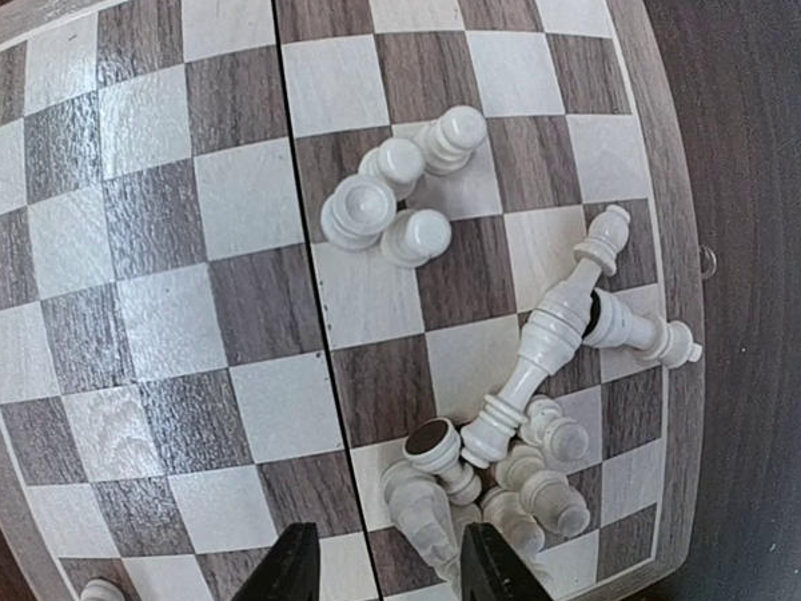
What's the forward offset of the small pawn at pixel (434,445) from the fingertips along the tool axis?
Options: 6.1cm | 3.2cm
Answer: 3.2cm
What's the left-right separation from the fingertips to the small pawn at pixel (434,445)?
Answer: 1.2cm to the right
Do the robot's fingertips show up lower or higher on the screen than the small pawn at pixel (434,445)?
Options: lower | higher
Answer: lower
